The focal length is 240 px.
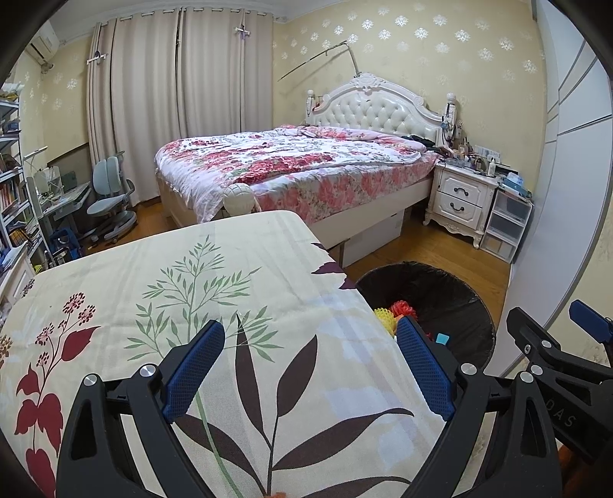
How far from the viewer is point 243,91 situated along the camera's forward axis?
2.483m

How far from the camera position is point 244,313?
258mm

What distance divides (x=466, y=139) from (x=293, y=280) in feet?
7.229

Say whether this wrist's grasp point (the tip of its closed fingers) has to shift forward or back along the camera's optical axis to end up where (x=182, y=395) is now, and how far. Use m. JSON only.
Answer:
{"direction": "back", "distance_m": 0.063}

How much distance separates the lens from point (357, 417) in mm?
162

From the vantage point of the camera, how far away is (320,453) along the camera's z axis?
13.5cm

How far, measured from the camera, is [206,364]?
93 millimetres

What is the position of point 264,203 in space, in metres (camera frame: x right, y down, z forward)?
(-0.140, -0.173, 0.736)

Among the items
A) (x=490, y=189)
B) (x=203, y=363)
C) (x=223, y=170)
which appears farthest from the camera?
(x=490, y=189)

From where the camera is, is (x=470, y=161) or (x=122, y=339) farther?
(x=470, y=161)

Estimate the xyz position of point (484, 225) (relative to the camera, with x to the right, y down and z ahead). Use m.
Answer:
(1.369, -0.253, 1.442)

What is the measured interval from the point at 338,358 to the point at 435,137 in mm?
2263

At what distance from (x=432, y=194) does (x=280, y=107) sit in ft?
8.374

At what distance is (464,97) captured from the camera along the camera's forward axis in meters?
1.393

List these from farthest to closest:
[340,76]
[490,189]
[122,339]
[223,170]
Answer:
[340,76] > [490,189] > [223,170] > [122,339]

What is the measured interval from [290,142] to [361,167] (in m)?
0.598

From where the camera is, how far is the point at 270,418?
0.159m

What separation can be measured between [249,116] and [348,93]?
138.9cm

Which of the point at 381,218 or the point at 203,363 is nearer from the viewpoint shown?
the point at 203,363

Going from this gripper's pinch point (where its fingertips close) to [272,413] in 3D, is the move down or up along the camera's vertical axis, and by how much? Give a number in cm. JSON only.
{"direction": "down", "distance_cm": 9.5}

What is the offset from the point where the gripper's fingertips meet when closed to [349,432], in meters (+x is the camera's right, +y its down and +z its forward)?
(0.034, 0.107, 0.020)

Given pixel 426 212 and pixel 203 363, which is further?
pixel 426 212

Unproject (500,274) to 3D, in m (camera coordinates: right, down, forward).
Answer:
(1.401, 0.119, 1.280)

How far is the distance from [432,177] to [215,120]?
2581mm

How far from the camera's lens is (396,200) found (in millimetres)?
1366

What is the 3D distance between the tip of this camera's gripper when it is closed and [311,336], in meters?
0.115

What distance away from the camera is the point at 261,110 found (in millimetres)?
2798
